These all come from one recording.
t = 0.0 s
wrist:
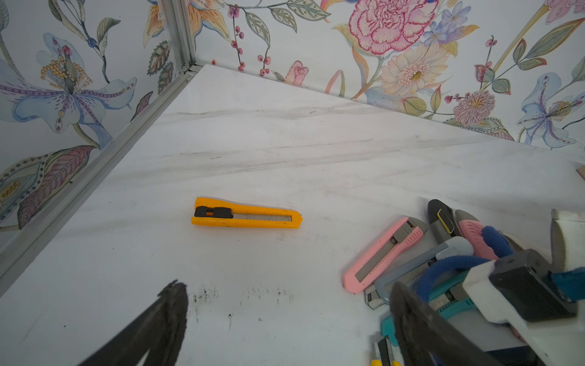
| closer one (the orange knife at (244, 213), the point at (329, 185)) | orange knife at (244, 213) |
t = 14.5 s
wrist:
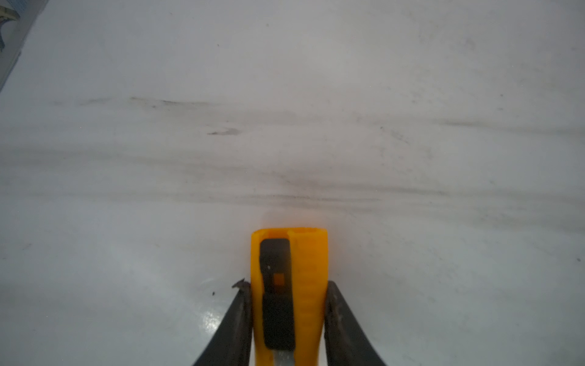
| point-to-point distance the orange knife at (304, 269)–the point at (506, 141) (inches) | 4.4 |
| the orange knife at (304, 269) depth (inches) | 3.1 |
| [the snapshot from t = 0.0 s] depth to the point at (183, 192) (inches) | 11.0 |
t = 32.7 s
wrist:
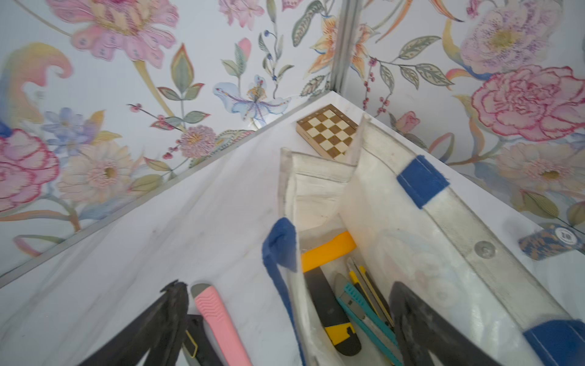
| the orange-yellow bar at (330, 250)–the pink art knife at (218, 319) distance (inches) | 8.0 |
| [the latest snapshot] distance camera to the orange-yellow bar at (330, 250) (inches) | 13.9 |
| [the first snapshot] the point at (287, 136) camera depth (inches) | 15.0 |
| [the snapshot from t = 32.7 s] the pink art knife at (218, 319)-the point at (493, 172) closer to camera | pink art knife at (218, 319) |
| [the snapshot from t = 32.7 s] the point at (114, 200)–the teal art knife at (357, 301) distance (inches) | 20.3 |
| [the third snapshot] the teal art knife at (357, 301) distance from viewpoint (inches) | 12.8 |
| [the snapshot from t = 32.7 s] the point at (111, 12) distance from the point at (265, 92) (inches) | 12.7 |
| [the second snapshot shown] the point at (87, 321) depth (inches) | 4.1 |
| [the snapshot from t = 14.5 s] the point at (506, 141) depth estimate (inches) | 3.8 |
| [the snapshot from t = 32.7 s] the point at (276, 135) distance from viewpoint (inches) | 21.7 |
